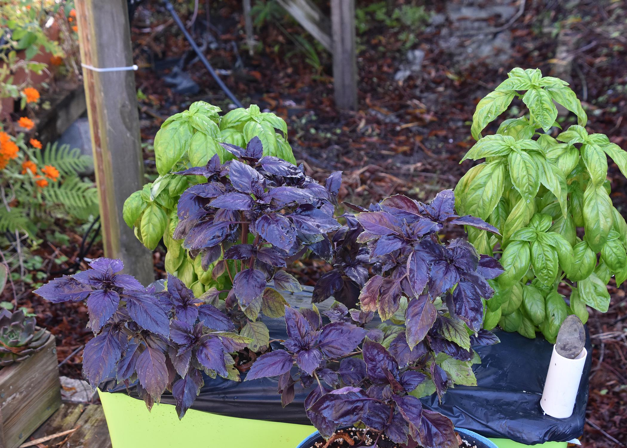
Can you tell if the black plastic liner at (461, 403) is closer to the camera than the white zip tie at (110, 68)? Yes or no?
Yes.
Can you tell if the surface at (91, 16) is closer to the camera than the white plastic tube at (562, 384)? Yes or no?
No.
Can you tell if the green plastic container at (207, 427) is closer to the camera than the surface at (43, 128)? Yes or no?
Yes.
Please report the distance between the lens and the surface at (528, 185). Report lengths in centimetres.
108.3cm.
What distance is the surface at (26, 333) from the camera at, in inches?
52.0in.
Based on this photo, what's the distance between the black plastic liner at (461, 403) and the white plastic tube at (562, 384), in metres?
0.143m.
